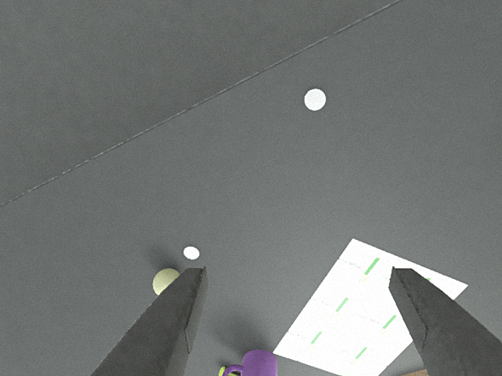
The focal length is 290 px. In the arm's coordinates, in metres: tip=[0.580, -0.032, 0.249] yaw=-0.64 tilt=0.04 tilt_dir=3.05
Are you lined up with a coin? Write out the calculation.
Coin: at (315, 99)
Spot straight below the gripper: (290, 119)
Offset right in the image ≈ 0.030 m
Offset up in the image ≈ 0.027 m
Image right, in the arm's axes = (cos(yaw), sin(yaw)) = (cos(-0.64), sin(-0.64)) = (0.802, -0.597)
Image up, in the arm's axes = (-sin(yaw), cos(yaw)) = (0.597, 0.802)
Move = offset right × image right + offset up × image up = 0.030 × (0.802, -0.597) + 0.027 × (0.597, 0.802) = (0.040, 0.004) m
Target = tip + move = (0.580, -0.032) + (0.040, 0.004) = (0.620, -0.028) m
Length of the move = √(0.040² + 0.004²) = 0.040 m
Lined up (within 0.02 m)? 0.040 ≥ 0.02, so no
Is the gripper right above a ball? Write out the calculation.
Ball: at (164, 279)
Spot straight below the gripper: (290, 119)
Offset right in the image ≈ -0.187 m
Offset up in the image ≈ -0.241 m
Image right, in the arm's axes = (cos(yaw), sin(yaw)) = (cos(-0.64), sin(-0.64)) = (0.802, -0.597)
Image up, in the arm's axes = (-sin(yaw), cos(yaw)) = (0.597, 0.802)
Move = offset right × image right + offset up × image up = -0.187 × (0.802, -0.597) + (-0.241) × (0.597, 0.802) = (-0.294, -0.082) m
Target = tip + move = (0.580, -0.032) + (-0.294, -0.082) = (0.286, -0.114) m
Length of the move = √((-0.294)² + (-0.082)²) = 0.305 m
Lined up (within 0.02 m)? 0.305 ≥ 0.02, so no
